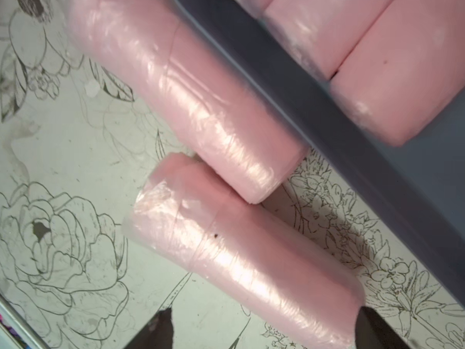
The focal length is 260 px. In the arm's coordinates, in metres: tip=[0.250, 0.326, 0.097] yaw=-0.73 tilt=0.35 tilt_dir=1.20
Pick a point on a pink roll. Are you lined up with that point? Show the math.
Pink roll: at (190, 218)
Spot straight below the gripper: (278, 269)
Gap right in the picture ≈ -0.045 m
Gap up in the picture ≈ 0.027 m
Picture right, in the arm's axes = (cos(yaw), sin(yaw)) = (cos(-0.73), sin(-0.73)) = (0.745, -0.667)
Picture up, in the arm's axes = (-sin(yaw), cos(yaw)) = (0.667, 0.745)
Move = gap right × picture right + gap up × picture up = -0.045 × (0.745, -0.667) + 0.027 × (0.667, 0.745) = (-0.016, 0.050) m
Goal = tip + move = (0.250, 0.326) + (-0.016, 0.050) = (0.234, 0.376) m
Length of the move = √((-0.016)² + 0.050²) = 0.052 m
Lined up (within 0.02 m)? 0.052 ≥ 0.02, so no
